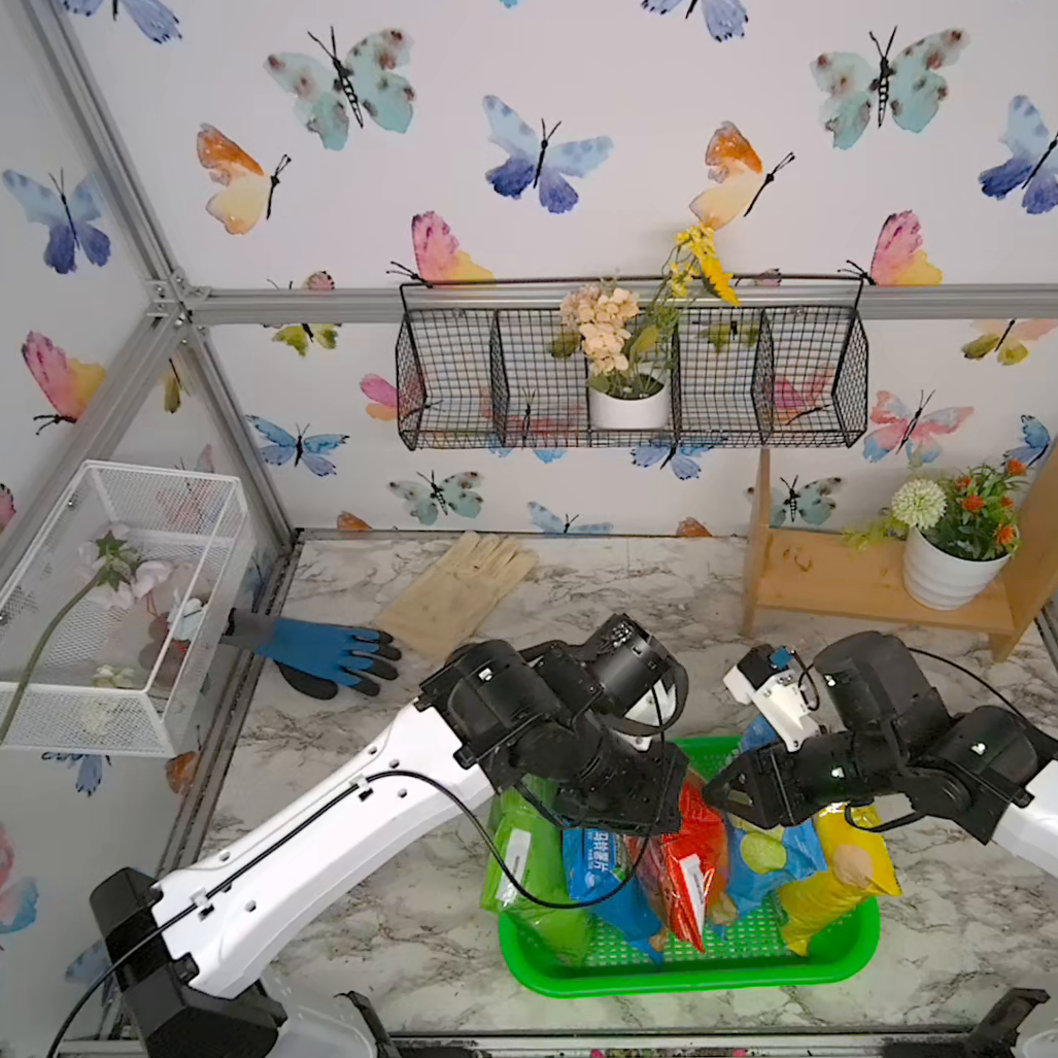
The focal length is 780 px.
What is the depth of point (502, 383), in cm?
101.7
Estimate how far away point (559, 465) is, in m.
1.167
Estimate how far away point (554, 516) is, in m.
1.242
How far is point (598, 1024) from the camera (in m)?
0.792
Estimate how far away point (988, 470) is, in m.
0.972
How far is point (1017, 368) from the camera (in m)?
1.049
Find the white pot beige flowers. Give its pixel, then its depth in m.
(628, 379), 0.914 m
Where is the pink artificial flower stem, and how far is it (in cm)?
(108, 567), 75.4 cm
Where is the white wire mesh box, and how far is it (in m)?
(102, 637), 0.740 m
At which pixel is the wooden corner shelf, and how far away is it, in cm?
(789, 568), 109.4 cm
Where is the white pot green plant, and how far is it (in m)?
(959, 532), 0.978 m
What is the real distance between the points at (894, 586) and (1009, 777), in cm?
59.0
